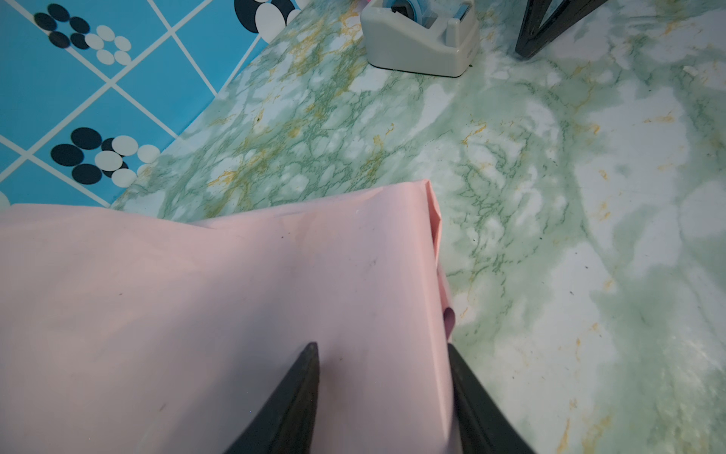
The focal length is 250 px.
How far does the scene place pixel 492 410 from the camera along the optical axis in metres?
0.06

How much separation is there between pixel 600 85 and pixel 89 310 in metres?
0.36

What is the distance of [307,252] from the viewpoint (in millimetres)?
125

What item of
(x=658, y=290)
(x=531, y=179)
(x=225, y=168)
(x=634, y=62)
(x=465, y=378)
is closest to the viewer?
(x=465, y=378)

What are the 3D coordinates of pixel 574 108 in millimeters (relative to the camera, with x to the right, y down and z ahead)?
(153, -74, 200)

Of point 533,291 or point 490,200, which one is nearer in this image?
point 533,291

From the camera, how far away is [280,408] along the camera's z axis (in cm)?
6.4

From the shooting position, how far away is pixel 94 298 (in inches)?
5.00

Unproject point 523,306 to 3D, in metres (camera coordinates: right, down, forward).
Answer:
(0.085, 0.053, 0.149)

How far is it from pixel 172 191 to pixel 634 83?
447 mm

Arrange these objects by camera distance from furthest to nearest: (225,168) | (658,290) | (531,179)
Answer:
(225,168) → (531,179) → (658,290)

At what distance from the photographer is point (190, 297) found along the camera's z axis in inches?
5.23

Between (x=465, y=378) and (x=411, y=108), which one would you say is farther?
(x=411, y=108)

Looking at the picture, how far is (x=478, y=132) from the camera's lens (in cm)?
21.3

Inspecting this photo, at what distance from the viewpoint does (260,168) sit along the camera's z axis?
26.6 cm

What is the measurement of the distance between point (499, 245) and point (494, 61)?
0.18m

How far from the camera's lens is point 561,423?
12.3 centimetres

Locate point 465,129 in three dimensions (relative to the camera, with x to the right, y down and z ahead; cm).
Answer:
(7.4, -6.5, 21.9)

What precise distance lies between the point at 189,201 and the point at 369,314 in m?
0.27

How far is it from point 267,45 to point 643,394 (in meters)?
0.51

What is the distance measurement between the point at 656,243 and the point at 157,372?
266mm

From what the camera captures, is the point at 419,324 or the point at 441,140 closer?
the point at 419,324

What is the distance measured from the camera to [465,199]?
0.622 feet
